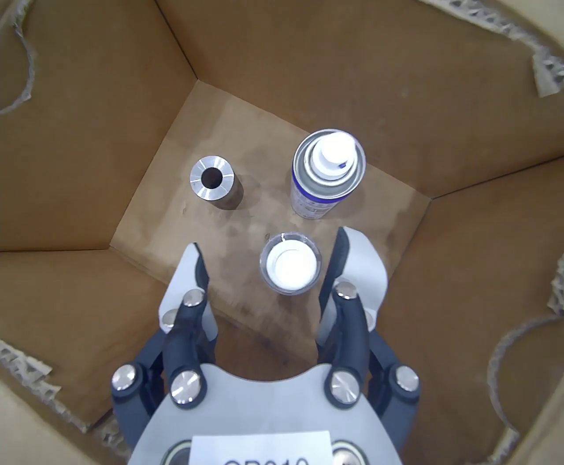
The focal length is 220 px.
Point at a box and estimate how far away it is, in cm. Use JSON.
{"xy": [309, 65], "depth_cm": 14.4}
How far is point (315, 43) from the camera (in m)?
0.125
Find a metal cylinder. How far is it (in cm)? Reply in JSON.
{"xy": [214, 182], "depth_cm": 19.5}
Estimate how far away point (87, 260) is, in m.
0.202
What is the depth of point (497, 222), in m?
0.129
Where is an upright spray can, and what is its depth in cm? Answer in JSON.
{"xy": [328, 173], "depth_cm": 11.6}
